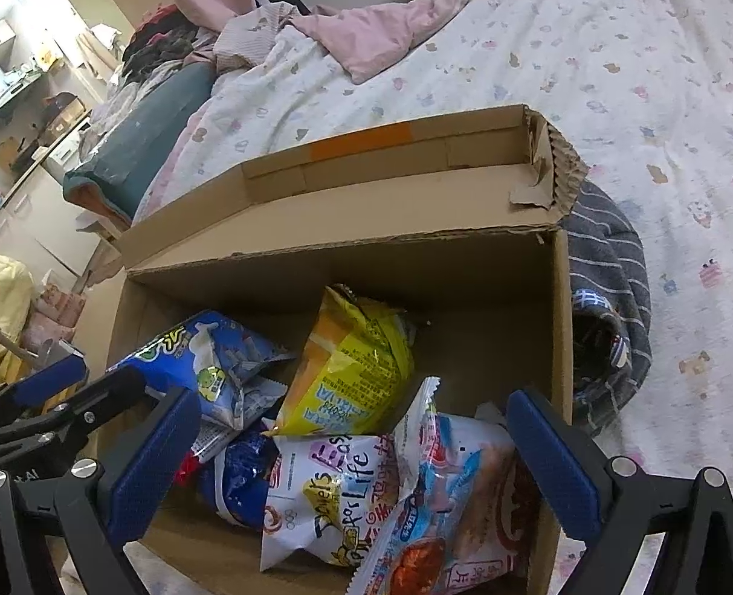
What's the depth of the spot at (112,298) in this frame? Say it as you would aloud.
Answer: one hundred sixty-nine centimetres
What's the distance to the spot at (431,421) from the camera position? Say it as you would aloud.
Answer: fifteen centimetres
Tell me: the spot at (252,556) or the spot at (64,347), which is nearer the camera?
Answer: the spot at (252,556)
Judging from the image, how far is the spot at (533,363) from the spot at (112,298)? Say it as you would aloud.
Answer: two hundred ten centimetres
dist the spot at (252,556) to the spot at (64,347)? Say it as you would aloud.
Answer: one hundred eighty-two centimetres
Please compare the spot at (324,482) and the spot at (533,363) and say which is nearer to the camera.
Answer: the spot at (324,482)
